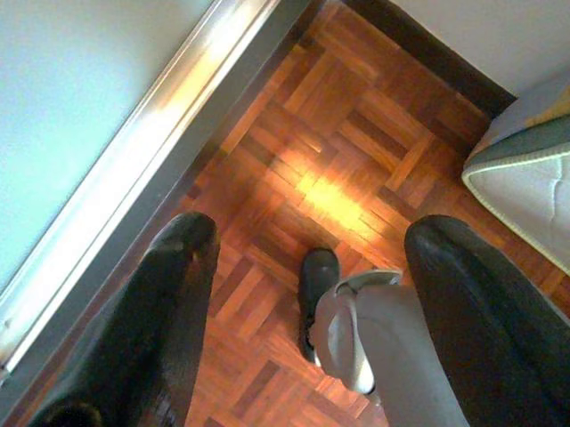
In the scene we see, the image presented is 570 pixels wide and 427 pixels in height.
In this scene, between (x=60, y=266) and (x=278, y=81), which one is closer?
(x=60, y=266)

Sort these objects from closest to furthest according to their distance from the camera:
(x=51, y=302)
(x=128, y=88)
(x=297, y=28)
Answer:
(x=128, y=88) → (x=51, y=302) → (x=297, y=28)

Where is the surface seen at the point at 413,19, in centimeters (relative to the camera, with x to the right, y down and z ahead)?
(20.7, -32.6, 59.3)

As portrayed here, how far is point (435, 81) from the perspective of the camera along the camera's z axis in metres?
0.643

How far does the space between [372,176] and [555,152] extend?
0.293 meters

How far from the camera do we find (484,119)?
25.45 inches

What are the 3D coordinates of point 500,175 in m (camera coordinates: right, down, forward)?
(0.296, -0.055, 0.501)

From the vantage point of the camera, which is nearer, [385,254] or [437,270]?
[437,270]

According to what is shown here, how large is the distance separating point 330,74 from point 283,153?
16.5 cm

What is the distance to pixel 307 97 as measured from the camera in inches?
25.16

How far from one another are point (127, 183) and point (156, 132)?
7.9 centimetres

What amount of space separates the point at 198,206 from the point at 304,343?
11.83 inches

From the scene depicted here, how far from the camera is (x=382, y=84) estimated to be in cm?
64.3

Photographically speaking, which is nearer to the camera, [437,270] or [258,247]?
[437,270]

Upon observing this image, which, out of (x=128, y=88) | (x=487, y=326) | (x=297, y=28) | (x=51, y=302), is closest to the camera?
(x=487, y=326)

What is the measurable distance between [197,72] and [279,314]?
41.8 centimetres

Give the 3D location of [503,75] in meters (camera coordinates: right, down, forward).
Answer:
(0.334, -0.218, 0.555)

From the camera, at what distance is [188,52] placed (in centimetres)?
47.5

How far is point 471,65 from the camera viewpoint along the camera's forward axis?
59.2 centimetres

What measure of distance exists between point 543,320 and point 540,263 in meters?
0.720

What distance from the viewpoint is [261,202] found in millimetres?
639

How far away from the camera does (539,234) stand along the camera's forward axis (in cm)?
56.3

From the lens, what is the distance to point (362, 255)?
64.8cm
